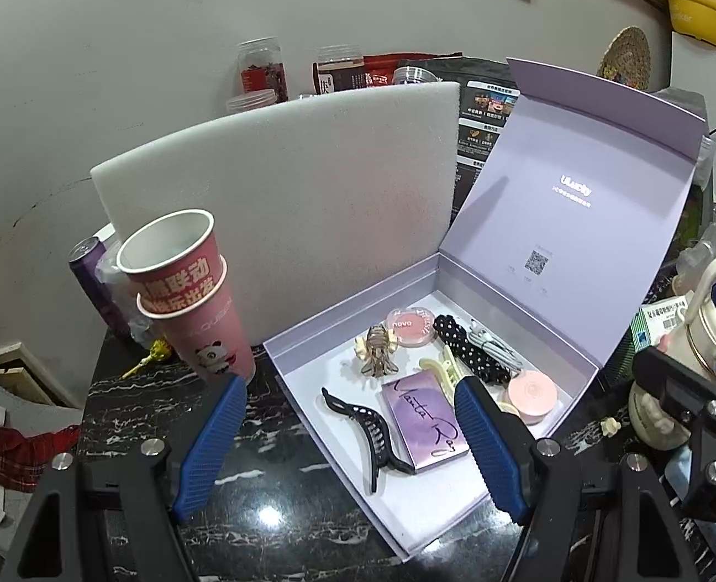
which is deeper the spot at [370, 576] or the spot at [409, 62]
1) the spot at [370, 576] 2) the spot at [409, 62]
2
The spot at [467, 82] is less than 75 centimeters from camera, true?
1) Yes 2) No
1
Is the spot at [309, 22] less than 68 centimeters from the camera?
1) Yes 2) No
1
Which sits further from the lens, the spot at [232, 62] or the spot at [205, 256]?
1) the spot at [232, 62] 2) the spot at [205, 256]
1
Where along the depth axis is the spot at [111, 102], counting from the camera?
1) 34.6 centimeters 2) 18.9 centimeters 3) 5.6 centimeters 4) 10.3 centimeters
1
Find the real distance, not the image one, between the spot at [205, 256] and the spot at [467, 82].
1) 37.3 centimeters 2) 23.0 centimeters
1
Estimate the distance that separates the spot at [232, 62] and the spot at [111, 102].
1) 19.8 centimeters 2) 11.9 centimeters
1
